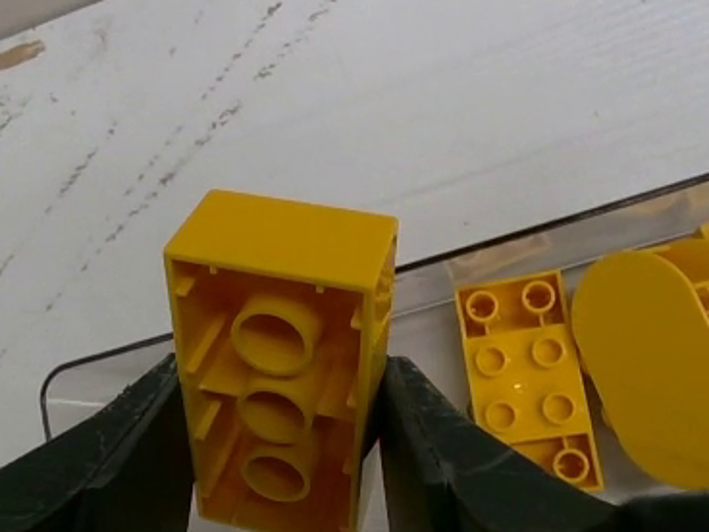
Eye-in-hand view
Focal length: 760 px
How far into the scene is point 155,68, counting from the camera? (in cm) 29.1 centimeters
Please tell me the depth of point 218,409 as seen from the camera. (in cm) 12.6 centimeters
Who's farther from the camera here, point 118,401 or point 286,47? Point 286,47
